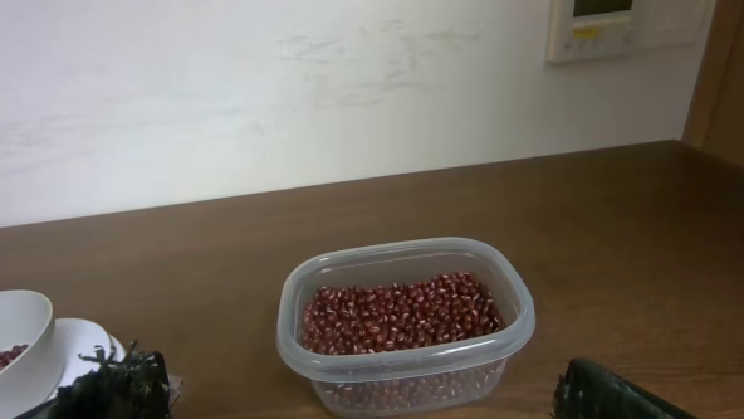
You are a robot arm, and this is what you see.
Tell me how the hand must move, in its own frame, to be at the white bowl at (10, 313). left 10.4 inches, down 4.3 inches and forward 6.6 inches
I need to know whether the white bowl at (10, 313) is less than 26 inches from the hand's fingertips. yep
